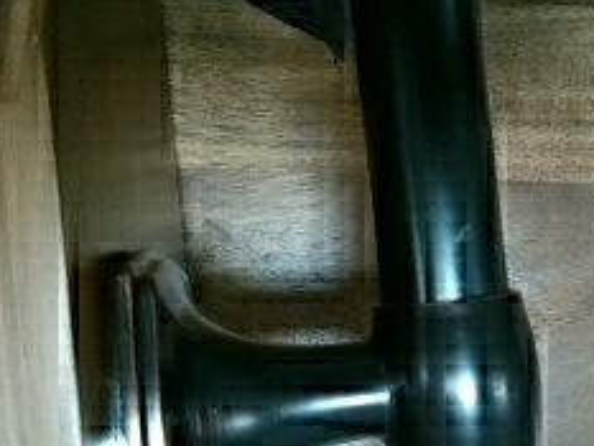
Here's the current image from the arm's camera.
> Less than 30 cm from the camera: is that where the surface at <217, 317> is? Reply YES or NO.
YES
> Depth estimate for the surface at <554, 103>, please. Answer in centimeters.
approximately 19.1 cm
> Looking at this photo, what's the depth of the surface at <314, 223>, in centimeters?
approximately 19.2 cm
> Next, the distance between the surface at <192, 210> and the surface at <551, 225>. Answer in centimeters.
approximately 8.8 cm
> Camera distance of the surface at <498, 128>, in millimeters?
approximately 191 mm
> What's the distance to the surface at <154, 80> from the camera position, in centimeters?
approximately 18.0 cm
